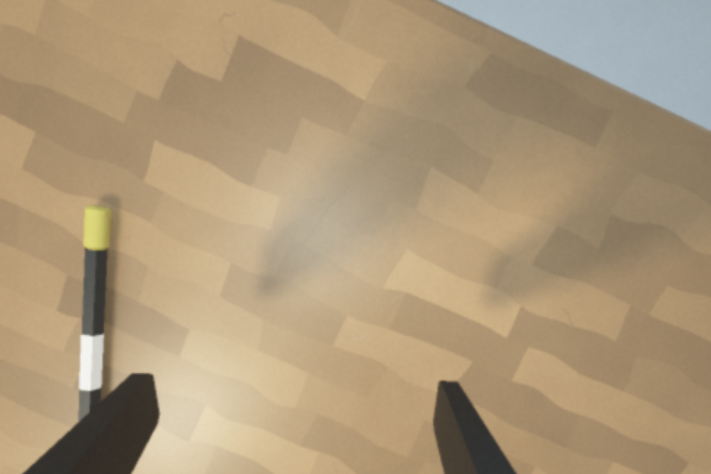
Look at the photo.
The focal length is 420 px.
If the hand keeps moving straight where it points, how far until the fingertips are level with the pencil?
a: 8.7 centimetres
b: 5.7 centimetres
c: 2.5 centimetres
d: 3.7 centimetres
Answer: d
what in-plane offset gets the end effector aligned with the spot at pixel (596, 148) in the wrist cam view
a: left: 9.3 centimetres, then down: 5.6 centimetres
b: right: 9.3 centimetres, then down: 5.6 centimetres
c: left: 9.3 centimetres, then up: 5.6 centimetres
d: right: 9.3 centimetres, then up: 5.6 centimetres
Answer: d
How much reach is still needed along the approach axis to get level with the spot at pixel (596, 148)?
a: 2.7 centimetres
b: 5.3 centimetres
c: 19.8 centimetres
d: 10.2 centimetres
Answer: b
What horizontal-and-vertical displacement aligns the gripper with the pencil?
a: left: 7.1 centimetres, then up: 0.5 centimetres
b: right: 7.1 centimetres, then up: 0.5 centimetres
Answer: a
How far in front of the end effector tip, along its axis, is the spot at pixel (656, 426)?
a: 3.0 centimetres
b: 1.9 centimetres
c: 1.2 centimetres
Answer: a
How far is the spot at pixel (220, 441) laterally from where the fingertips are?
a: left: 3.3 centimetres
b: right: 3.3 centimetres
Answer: a
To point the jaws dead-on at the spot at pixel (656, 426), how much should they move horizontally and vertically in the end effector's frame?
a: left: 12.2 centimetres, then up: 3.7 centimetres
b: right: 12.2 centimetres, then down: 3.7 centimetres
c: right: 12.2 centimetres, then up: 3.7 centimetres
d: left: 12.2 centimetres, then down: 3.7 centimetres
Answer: b
